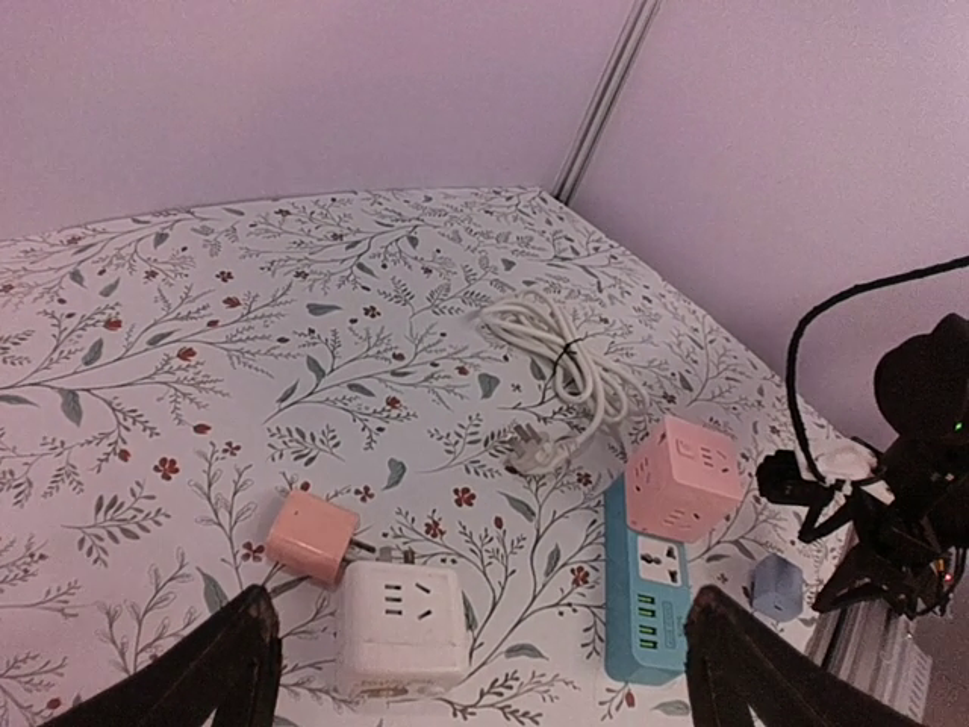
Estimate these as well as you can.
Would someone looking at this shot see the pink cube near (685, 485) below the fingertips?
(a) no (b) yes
a

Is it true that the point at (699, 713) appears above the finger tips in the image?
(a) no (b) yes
a

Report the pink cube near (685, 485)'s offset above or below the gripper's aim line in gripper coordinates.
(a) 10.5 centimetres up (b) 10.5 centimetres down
b

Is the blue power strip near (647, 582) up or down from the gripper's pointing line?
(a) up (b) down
b

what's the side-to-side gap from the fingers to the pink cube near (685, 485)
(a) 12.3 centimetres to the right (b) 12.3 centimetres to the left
a

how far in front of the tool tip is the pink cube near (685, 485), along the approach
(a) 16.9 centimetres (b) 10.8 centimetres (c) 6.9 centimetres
a

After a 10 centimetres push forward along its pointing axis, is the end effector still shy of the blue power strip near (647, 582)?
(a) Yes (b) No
a

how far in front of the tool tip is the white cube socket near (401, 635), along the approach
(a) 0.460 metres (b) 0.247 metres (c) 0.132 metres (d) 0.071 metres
d

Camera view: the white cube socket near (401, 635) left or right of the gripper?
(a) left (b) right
a

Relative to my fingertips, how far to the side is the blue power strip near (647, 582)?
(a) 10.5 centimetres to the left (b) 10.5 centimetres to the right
b

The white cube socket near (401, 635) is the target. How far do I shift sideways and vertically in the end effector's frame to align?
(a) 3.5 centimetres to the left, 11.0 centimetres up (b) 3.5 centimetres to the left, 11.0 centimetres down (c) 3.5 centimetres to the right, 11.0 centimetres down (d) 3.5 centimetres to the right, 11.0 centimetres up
b

